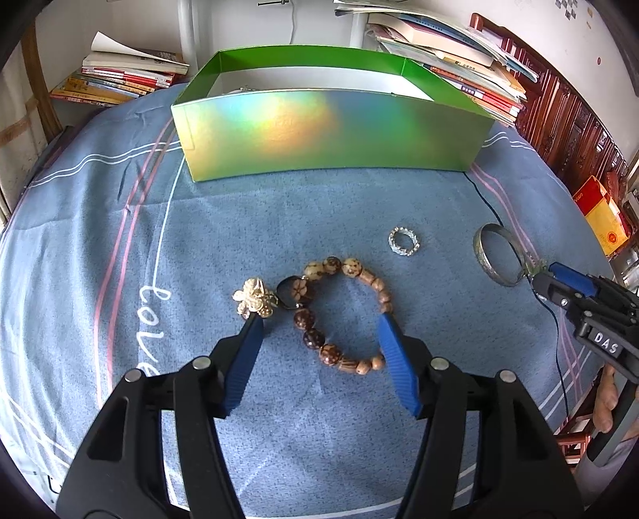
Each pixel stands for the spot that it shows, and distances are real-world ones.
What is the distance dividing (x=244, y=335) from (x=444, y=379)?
0.255 feet

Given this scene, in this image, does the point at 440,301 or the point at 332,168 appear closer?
the point at 440,301

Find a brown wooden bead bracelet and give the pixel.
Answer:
(340, 311)

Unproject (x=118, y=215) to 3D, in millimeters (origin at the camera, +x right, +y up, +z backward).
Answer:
(-174, 33, -158)

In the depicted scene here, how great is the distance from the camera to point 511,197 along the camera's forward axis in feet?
0.682

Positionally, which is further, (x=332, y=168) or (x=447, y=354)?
(x=332, y=168)

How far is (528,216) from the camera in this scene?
0.201 m

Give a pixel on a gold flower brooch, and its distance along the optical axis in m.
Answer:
(254,298), 0.121 m

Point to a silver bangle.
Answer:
(495, 256)

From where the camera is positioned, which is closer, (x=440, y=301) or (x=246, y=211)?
(x=440, y=301)

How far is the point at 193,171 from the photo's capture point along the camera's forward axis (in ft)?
0.552

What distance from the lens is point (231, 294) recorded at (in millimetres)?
135

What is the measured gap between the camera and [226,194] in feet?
0.576

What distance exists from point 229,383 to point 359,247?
116 mm

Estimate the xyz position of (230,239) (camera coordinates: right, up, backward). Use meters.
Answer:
(-0.059, 0.009, -0.154)

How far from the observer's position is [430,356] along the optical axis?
0.263 ft

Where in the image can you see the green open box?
(328,128)

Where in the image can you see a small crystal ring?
[404,242]

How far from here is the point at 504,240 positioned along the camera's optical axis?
17.7cm

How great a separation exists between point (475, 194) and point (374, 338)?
184 millimetres

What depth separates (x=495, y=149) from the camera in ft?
0.833
